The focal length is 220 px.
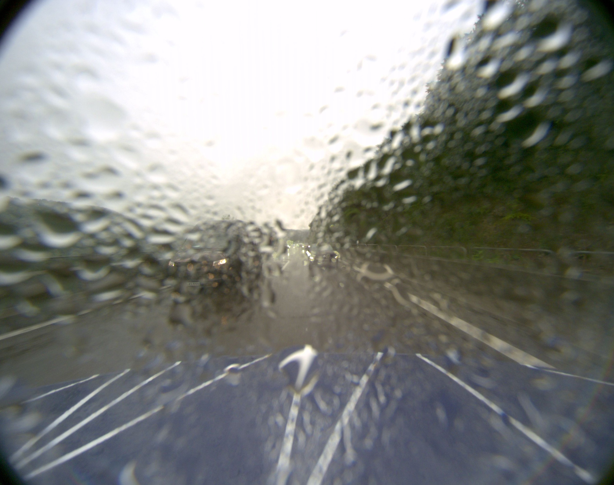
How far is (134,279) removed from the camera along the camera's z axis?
840 cm

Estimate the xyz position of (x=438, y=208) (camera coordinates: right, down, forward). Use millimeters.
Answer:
(16827, -4706, 27853)

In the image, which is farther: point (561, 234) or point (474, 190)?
point (474, 190)

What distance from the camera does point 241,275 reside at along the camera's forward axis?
26.3 ft

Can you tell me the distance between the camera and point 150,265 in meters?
9.39

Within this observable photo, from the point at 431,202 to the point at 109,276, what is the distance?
32388 mm

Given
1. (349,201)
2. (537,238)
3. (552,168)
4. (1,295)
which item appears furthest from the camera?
(349,201)

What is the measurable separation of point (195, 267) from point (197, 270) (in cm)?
9

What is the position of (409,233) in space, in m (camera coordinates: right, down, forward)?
(13.43, -1.52, 28.45)

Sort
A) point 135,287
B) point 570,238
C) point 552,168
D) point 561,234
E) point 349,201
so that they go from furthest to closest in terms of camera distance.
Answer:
point 349,201, point 552,168, point 561,234, point 570,238, point 135,287

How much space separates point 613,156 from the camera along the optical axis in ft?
44.6

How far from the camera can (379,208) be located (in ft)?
135

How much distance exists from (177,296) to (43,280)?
10.1 feet

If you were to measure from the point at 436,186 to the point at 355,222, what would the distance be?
1757cm

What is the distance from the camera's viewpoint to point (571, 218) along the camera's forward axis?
15.6 m

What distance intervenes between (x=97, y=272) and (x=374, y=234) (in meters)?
32.8

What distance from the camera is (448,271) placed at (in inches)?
246

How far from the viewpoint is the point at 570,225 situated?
15.3 meters

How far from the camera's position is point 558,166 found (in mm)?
18644

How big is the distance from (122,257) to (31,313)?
3.21 metres

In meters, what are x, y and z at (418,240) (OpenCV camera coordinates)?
(13.82, -0.53, 27.07)

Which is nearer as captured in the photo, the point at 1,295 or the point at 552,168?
the point at 1,295

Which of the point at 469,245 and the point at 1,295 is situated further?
the point at 469,245
